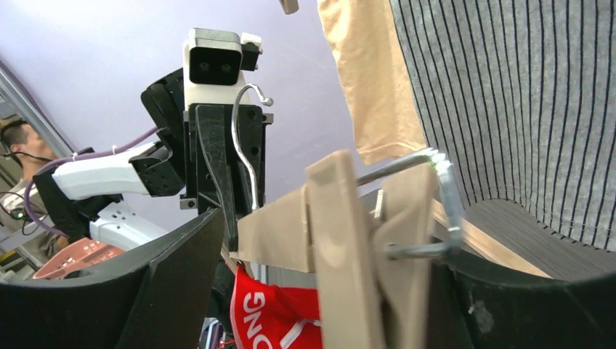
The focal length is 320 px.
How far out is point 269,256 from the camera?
0.136m

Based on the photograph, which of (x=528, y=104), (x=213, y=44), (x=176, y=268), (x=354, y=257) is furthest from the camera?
(x=213, y=44)

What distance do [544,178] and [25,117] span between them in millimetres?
924

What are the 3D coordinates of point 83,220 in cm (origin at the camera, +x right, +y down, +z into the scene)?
(-35.2, 6.7, 49.5)

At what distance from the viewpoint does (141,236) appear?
19.90 inches

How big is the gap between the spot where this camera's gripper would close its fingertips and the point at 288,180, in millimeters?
676

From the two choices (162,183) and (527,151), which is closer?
(527,151)

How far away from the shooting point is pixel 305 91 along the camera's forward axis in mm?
744

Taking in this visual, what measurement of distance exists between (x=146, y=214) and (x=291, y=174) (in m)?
0.387

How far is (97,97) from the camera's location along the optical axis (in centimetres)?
69.5

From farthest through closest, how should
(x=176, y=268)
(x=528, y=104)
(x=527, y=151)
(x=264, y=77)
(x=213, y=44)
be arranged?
(x=264, y=77)
(x=213, y=44)
(x=527, y=151)
(x=528, y=104)
(x=176, y=268)

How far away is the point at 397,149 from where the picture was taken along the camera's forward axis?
12.85 inches

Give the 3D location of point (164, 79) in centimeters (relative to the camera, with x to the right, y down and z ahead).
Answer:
(-14.5, -10.2, 32.4)

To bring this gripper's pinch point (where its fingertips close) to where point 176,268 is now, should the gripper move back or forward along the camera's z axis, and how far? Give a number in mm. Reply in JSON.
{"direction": "back", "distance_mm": 56}

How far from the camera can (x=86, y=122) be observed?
0.711 m

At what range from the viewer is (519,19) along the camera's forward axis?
17.8cm

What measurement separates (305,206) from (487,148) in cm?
21.0

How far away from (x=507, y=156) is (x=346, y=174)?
0.231 metres

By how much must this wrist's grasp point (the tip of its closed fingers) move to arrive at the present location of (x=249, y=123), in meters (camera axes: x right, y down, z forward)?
(-0.043, -0.064, 0.118)

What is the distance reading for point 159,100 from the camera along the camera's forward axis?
33.3 cm

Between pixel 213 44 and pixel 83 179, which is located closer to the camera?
pixel 213 44

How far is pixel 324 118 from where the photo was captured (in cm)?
77.4

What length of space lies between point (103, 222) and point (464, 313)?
1.834 ft

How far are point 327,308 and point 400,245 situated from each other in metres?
0.025

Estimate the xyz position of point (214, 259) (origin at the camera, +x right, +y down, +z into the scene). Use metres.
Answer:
(-0.037, 0.033, 0.130)

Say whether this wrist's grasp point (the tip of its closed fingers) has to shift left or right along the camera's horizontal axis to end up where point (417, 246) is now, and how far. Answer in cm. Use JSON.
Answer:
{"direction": "right", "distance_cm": 2.5}
